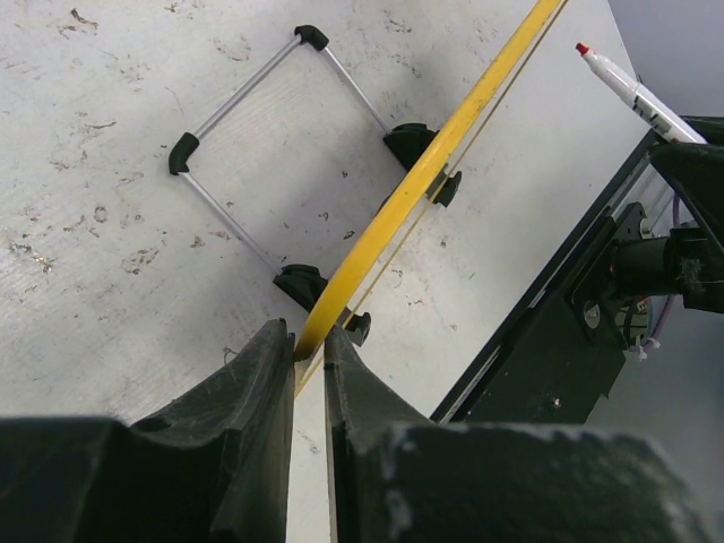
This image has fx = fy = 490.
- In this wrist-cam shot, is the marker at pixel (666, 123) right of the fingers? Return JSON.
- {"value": true}
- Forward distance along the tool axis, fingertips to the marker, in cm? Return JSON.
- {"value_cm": 12.4}
